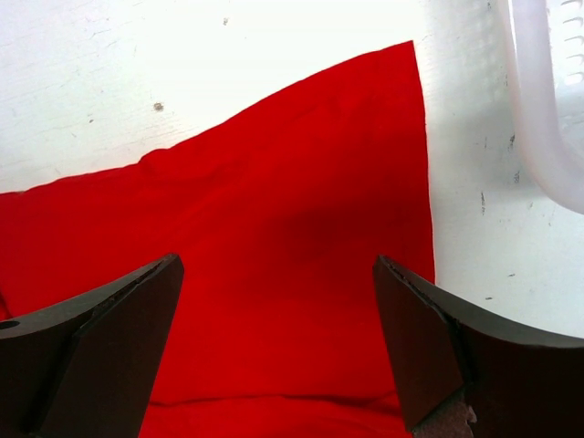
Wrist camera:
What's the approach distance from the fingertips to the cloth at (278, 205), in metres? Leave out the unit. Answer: 0.088
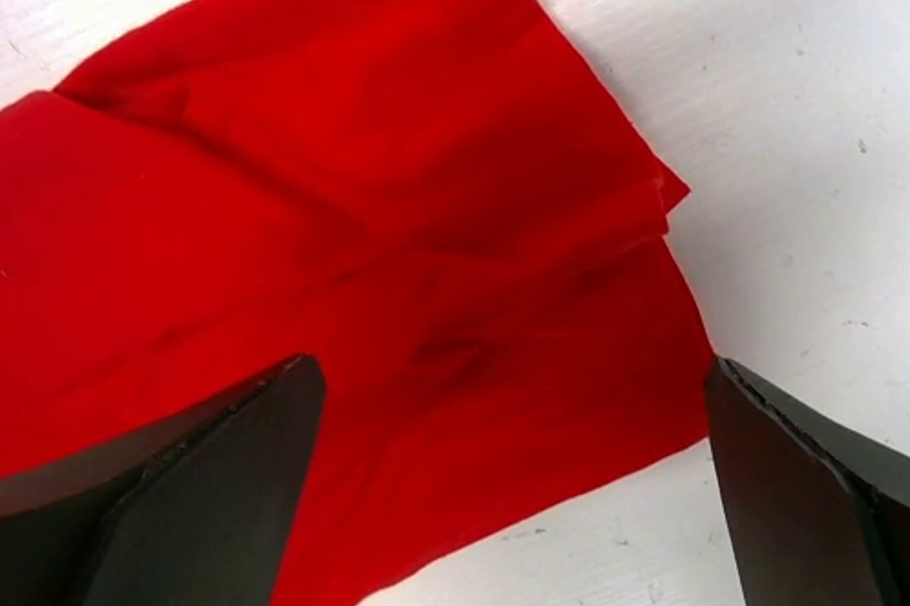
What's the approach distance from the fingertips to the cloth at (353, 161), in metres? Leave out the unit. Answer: 0.076
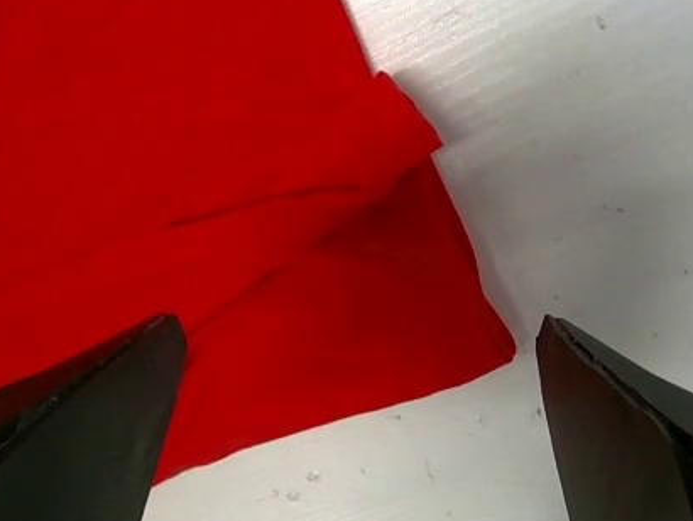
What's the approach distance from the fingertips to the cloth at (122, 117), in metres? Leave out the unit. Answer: 0.096
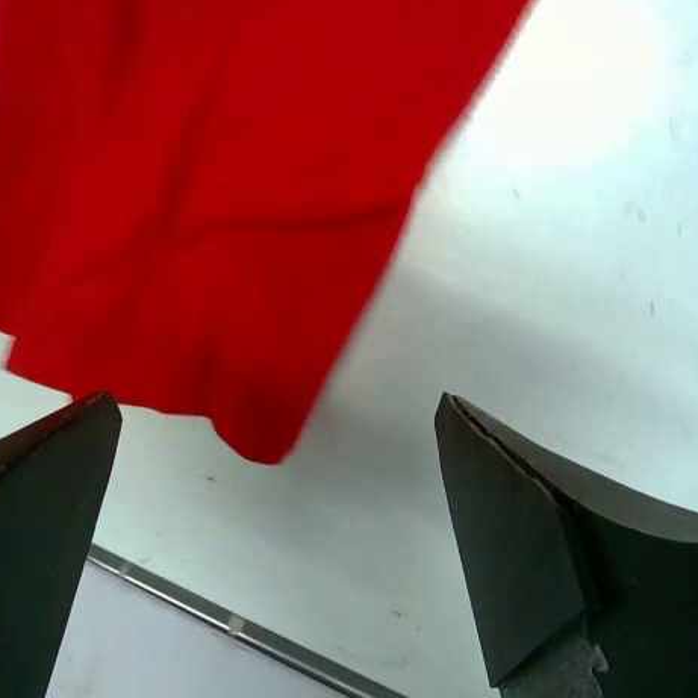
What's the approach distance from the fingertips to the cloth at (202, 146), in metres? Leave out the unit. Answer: 0.128
